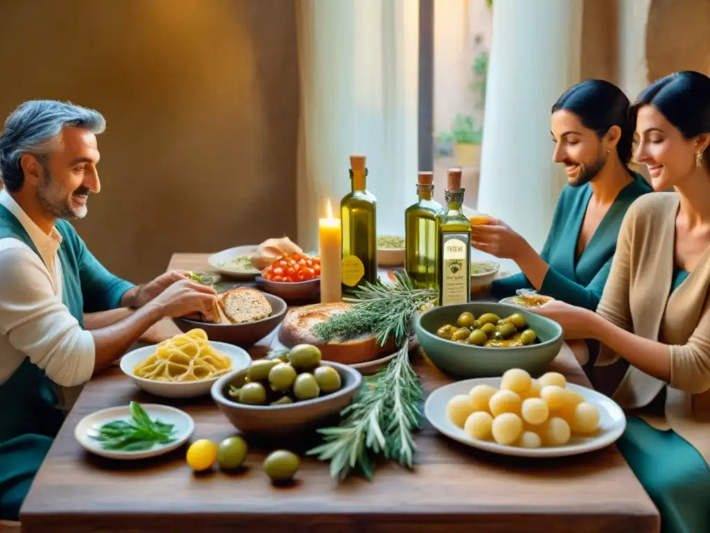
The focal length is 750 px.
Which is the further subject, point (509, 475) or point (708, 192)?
point (708, 192)

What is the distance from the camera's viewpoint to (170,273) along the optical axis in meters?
1.94

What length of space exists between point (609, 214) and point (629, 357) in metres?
0.68

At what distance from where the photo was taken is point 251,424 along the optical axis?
109 centimetres

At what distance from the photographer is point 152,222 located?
3639mm

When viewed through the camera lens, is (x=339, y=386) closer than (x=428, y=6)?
Yes

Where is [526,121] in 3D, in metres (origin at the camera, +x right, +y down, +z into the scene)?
(0.72, -0.61, 3.15)

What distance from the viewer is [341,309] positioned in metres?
1.68

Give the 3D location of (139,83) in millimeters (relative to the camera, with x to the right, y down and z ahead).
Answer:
(-1000, -848, 3477)

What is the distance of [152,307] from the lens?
5.17 feet

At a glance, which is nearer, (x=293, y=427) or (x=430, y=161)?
(x=293, y=427)

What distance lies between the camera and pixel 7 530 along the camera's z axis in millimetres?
1367

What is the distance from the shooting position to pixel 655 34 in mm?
2697

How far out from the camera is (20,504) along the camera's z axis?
142 cm

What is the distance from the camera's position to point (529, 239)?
3244 millimetres

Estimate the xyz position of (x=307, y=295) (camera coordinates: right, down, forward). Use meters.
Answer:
(-0.13, 0.08, 1.99)

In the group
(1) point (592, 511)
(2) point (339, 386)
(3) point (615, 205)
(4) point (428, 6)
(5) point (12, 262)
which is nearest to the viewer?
(1) point (592, 511)

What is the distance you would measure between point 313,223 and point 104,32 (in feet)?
4.22

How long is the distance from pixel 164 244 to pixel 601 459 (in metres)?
2.92

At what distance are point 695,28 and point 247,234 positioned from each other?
7.01 feet

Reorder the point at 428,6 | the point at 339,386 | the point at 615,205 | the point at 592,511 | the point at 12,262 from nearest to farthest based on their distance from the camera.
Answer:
the point at 592,511, the point at 339,386, the point at 12,262, the point at 615,205, the point at 428,6

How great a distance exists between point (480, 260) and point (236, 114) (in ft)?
5.55

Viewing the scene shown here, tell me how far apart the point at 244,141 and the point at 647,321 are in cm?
231
